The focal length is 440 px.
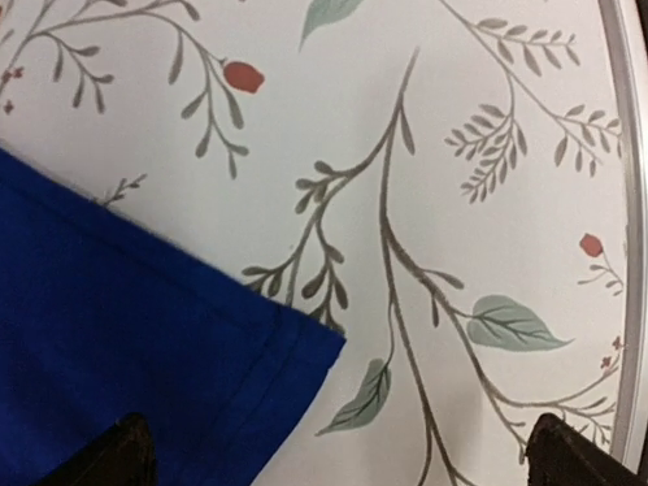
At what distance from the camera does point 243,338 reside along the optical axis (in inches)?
4.40

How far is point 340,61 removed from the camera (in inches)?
4.01

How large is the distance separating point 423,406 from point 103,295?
93mm

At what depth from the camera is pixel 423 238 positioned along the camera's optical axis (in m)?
0.109

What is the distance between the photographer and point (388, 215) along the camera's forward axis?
10.8 cm

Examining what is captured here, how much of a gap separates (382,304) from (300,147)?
1.74 inches

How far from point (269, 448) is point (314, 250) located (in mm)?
60

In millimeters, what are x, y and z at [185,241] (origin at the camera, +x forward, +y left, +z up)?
(109, 35, 0)

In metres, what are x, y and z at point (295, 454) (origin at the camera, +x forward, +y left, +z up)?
(0.118, 0.009, -0.061)

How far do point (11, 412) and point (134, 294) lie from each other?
0.228 feet

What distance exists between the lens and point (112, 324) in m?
0.111

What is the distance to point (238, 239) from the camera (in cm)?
10.9

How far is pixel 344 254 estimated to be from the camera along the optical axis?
0.109 metres

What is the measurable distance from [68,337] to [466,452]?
12.1cm

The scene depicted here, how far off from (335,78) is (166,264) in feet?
0.207

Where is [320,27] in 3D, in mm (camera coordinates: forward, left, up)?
(101, 1, 53)

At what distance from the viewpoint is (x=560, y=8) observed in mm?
99

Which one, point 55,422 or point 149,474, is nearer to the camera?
point 149,474

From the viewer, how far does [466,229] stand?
0.108m
